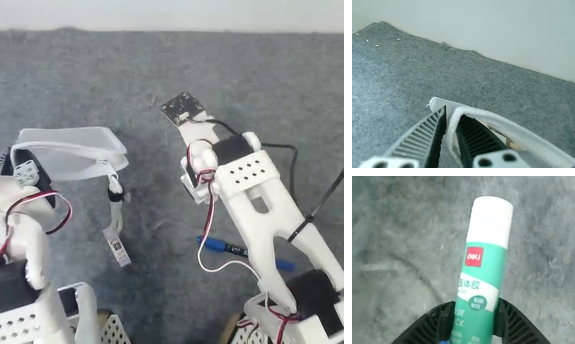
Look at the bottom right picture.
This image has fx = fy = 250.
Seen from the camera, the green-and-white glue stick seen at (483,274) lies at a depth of 0.123 m.
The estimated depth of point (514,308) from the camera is 0.119 m.
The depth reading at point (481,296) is 0.121 m.
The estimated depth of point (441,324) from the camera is 0.113 m.
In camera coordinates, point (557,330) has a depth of 0.193 m.
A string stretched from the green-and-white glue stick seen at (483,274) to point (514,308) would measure 0.023 m.
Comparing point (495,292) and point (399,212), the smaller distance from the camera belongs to point (495,292).
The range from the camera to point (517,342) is 0.097 m.
